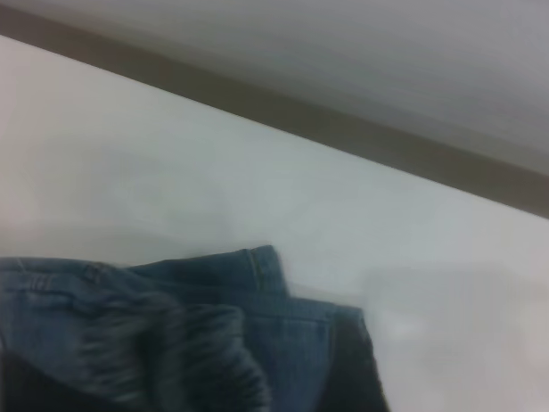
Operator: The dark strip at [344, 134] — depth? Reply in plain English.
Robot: Estimated at 45.3 centimetres.
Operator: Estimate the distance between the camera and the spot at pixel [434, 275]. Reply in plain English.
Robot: The depth is 37.6 centimetres.
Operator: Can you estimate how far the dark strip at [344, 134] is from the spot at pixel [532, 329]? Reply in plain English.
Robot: It comes to 20.2 centimetres.
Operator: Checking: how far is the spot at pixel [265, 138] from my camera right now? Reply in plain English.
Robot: Roughly 41.2 centimetres.
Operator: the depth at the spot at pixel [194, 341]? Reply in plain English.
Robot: Maybe 36.7 centimetres.
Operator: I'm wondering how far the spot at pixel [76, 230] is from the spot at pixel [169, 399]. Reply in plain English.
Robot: Looks like 14.3 centimetres.
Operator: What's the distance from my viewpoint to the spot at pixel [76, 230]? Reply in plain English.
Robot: Approximately 40.4 centimetres.
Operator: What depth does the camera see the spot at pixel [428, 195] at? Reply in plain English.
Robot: Roughly 39.1 centimetres from the viewpoint.
